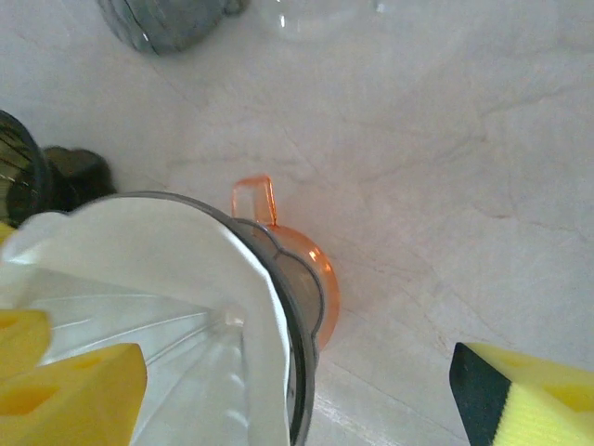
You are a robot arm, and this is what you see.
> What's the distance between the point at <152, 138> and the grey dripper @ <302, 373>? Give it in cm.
approximately 25.2 cm
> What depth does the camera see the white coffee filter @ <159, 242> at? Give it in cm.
approximately 11.4 cm
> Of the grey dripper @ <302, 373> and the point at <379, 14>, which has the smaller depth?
the grey dripper @ <302, 373>
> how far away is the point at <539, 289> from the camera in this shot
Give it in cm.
approximately 23.7 cm
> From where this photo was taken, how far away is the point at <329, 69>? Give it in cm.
approximately 27.1 cm
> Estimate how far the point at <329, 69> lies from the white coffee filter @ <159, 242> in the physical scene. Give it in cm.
approximately 21.0 cm
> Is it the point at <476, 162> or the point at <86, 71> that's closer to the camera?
the point at <476, 162>
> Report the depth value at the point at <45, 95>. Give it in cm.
approximately 31.5 cm
